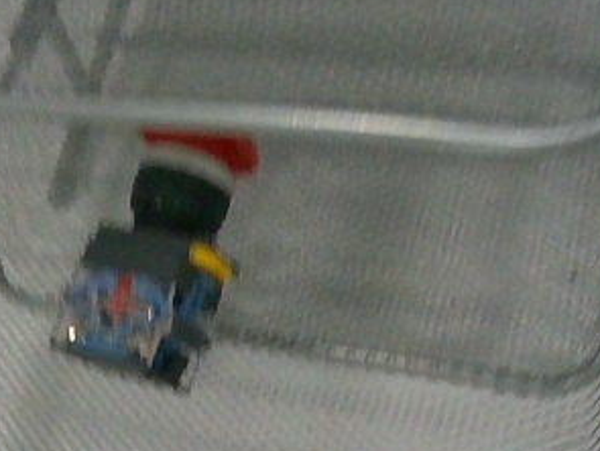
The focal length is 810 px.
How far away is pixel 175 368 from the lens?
23.2 cm

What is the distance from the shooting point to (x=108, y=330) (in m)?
0.227

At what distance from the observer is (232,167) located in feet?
0.839

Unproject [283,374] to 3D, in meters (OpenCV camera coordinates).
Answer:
(-0.007, 0.061, 0.325)

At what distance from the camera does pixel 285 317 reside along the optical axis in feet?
1.109

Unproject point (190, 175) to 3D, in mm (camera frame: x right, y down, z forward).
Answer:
(-33, -14, 244)

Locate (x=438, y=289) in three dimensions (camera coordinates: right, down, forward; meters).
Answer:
(0.055, 0.026, 0.327)

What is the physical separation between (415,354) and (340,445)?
0.046 meters

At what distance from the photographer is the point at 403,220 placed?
34.7cm

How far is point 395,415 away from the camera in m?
0.306

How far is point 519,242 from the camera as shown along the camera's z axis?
32.9 centimetres

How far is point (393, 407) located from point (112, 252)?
13.1cm

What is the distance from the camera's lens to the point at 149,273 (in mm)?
231

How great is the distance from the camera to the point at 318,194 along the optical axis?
36.4 centimetres
